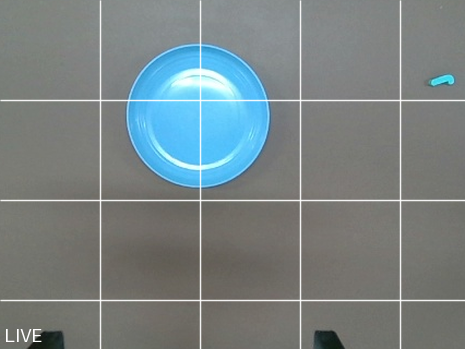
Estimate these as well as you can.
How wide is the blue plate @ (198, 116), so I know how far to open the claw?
7.9in

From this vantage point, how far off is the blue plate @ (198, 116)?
23.7in

